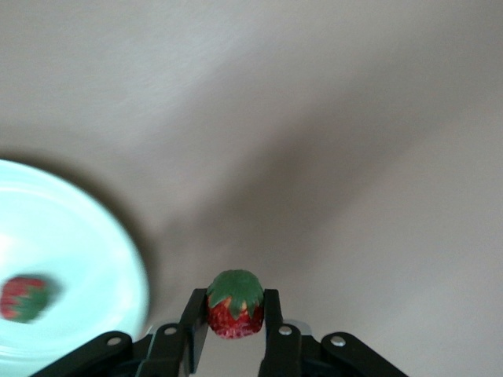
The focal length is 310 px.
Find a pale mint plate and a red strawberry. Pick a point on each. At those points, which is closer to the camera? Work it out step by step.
Pale mint plate: at (60, 236), depth ≈ 22.7 cm
Red strawberry: at (234, 294), depth ≈ 14.1 cm
Compare the depths: 14.1 < 22.7
Answer: red strawberry
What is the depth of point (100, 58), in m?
0.20
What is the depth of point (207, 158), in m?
0.23
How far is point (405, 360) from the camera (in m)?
0.31
